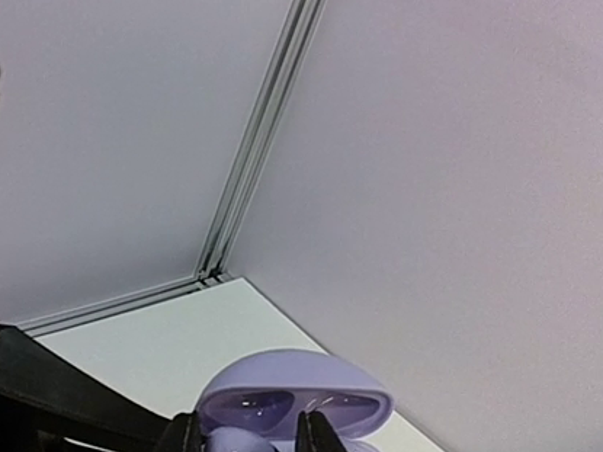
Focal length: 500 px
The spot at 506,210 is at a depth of 54 cm.
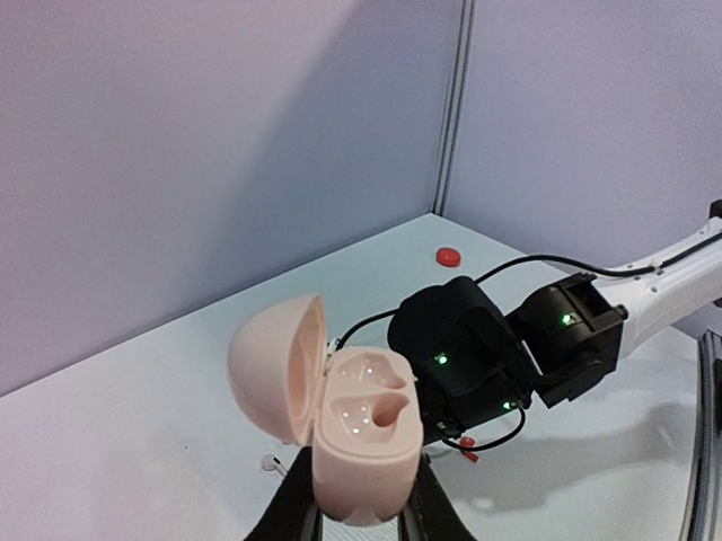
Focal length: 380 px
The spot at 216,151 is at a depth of 47 cm.
